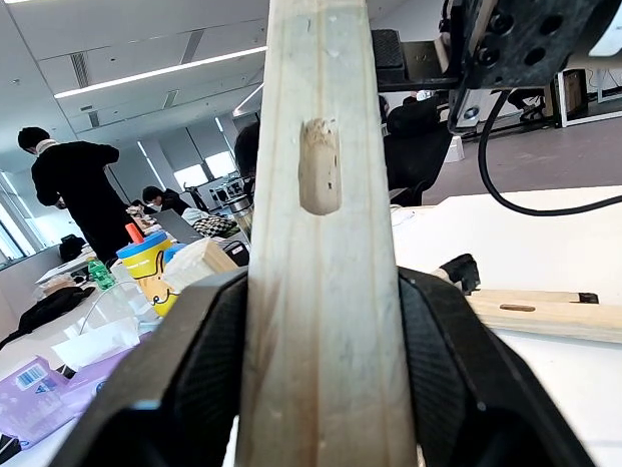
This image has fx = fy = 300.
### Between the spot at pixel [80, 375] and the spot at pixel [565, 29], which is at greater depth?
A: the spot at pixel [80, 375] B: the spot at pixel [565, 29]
A

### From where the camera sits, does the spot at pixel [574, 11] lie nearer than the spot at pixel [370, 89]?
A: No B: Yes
A

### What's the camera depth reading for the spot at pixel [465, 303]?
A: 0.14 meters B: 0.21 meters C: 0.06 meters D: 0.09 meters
C

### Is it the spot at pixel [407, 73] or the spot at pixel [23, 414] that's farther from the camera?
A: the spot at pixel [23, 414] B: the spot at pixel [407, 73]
A

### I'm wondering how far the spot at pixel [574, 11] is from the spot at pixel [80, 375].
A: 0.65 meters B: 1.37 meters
A

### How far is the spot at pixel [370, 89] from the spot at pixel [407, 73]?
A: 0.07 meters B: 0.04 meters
A

